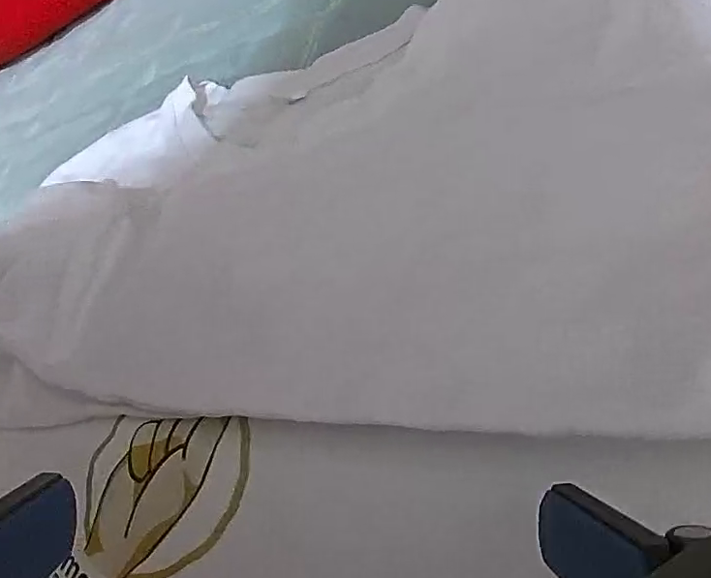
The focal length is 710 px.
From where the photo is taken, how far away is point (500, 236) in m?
0.22

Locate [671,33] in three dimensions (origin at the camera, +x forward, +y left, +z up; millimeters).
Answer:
(234, -116, 93)

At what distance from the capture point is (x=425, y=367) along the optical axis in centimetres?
20.9

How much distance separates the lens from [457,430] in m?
0.19

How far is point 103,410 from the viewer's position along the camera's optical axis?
0.28 meters

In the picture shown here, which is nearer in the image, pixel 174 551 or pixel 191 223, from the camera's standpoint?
pixel 174 551

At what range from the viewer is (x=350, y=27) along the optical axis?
361mm

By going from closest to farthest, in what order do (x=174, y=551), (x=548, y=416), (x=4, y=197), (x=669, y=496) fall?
1. (x=669, y=496)
2. (x=548, y=416)
3. (x=174, y=551)
4. (x=4, y=197)

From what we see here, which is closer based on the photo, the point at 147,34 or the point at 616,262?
the point at 616,262

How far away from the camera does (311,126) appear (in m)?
0.31

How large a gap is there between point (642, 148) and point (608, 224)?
0.102ft

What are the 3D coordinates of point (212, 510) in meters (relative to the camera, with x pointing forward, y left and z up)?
(0.220, 0.045, -0.071)

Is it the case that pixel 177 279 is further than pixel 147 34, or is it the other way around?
pixel 147 34

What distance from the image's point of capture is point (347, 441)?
0.21 metres

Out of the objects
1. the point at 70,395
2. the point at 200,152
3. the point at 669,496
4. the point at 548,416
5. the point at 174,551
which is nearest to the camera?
the point at 669,496

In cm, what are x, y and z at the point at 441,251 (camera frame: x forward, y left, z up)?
(23.0, -2.7, 1.2)

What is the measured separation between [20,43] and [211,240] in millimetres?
560

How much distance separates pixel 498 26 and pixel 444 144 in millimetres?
65

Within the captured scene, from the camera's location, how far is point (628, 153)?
0.700 ft

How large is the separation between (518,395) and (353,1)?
270 millimetres

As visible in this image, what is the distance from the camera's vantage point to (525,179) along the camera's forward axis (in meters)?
0.23

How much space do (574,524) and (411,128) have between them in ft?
0.62
